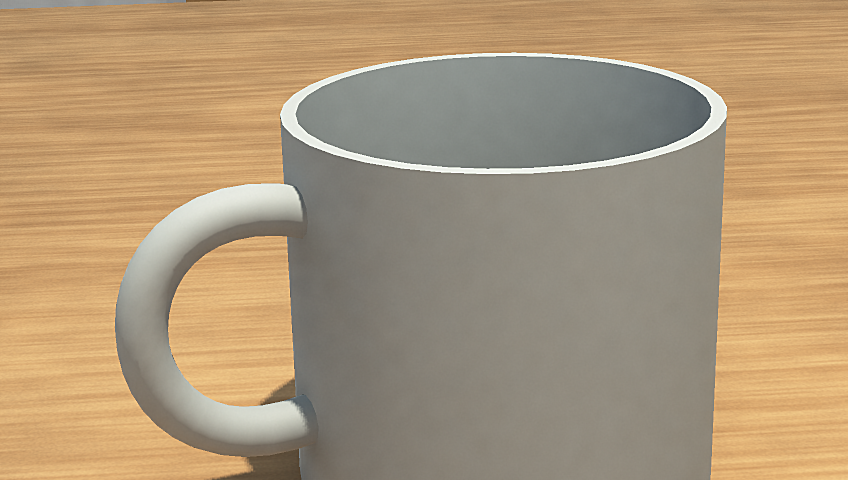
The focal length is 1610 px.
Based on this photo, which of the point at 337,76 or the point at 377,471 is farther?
the point at 337,76

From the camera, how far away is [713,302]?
31.3cm

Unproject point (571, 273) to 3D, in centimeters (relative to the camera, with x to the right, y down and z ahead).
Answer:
(2.6, 0.6, 28.3)

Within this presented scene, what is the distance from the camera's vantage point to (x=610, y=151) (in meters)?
0.353

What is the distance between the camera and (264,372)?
388 millimetres

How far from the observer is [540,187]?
0.277 metres

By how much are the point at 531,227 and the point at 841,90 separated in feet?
1.211

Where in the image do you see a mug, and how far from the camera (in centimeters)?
(470, 275), 28.3 centimeters

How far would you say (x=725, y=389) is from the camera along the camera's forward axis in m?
0.373

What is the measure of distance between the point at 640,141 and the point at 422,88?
49mm

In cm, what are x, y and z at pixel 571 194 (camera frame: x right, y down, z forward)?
(2.6, -0.8, 27.8)

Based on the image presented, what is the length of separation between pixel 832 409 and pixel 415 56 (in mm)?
354

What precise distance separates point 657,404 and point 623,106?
0.075m

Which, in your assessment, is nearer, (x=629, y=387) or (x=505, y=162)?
(x=629, y=387)

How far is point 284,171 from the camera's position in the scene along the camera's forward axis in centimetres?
31.3

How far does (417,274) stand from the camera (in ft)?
0.938

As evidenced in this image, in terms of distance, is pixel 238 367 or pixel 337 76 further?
pixel 238 367

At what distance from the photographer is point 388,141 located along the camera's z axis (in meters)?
0.354
